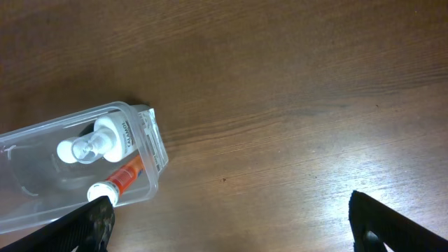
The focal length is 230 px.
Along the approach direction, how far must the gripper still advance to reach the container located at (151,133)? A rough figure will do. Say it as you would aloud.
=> twenty-three centimetres
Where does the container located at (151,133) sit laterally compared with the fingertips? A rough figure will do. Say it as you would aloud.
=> eleven centimetres left
